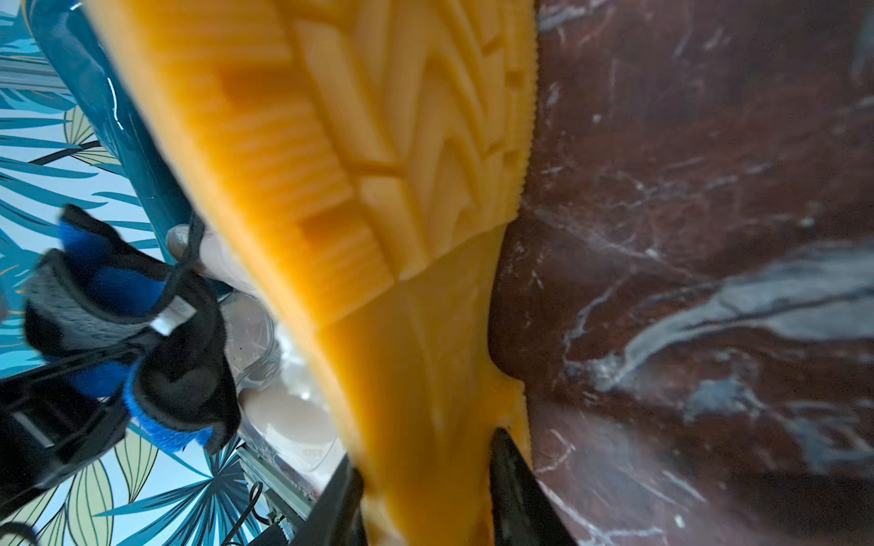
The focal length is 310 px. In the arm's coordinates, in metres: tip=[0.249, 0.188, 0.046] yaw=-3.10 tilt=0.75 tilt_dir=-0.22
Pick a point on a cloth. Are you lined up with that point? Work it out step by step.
Cloth: at (117, 288)
Where the gripper would land if lowered vertically: (497, 383)
Gap right in the picture: about -0.235 m
Gap up in the picture: about 0.006 m
Picture right, in the arm's axes = (cos(yaw), sin(yaw)) = (cos(-3.10), sin(-3.10)) = (-0.999, -0.042)
Picture up, in the arm's axes = (-sin(yaw), cos(yaw)) = (0.042, -0.999)
Move = gap right * picture right + gap up * picture up = -0.235 * (-0.999, -0.042) + 0.006 * (0.042, -0.999) = (0.235, 0.004) m
Goal = tip + move = (0.249, 0.188) + (0.235, 0.004) = (0.484, 0.192) m
Distance to move = sqrt(0.235^2 + 0.004^2) = 0.235 m
Lined up (within 0.02 m)? 0.235 >= 0.02, so no
